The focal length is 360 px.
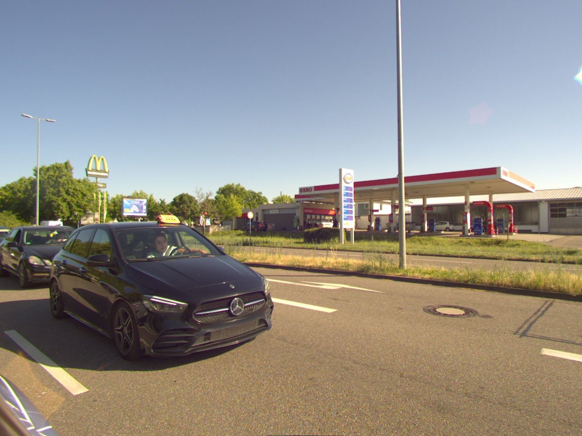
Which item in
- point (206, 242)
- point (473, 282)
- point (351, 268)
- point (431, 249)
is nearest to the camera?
point (206, 242)

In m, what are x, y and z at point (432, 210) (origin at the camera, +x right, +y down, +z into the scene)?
(18.32, -1.00, 46.38)

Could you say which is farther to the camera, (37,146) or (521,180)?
(521,180)

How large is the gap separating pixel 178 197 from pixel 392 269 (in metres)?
69.0

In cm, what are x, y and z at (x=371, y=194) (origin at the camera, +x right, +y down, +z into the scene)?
(1010, -288, 4493)

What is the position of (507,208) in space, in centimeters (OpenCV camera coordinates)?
(2465, -111, 4049)

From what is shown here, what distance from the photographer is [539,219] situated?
156ft

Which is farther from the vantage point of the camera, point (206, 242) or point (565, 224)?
point (565, 224)

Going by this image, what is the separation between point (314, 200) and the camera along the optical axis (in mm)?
52675

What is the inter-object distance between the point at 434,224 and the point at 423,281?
40.6 m

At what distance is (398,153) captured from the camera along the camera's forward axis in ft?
32.0

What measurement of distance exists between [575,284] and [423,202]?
192ft

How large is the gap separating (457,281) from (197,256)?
6052 mm

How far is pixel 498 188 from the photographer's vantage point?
127 feet

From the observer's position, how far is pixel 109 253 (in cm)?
536

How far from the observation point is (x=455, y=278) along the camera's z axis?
831 cm

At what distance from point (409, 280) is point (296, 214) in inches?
1815

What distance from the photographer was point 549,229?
46878mm

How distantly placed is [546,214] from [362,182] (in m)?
27.3

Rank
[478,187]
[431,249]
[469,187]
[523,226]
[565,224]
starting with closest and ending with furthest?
[431,249], [469,187], [478,187], [565,224], [523,226]

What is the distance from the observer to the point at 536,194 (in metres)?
52.2

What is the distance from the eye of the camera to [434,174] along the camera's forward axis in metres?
34.0
